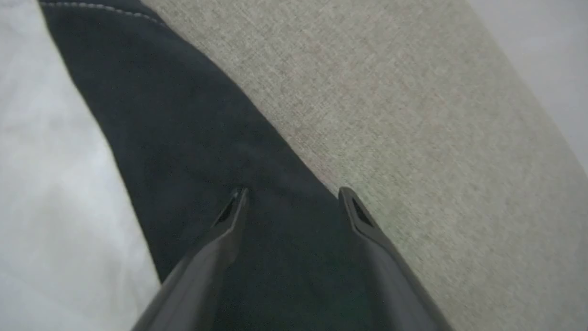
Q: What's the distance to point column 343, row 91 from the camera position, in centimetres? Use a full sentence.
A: From the viewpoint of this photo, point column 343, row 91 is 12.2 centimetres away.
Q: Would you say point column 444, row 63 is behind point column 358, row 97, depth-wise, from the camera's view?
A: yes
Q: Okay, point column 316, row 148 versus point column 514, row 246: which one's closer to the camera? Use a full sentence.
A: Between point column 316, row 148 and point column 514, row 246, the one more in the foreground is point column 316, row 148.
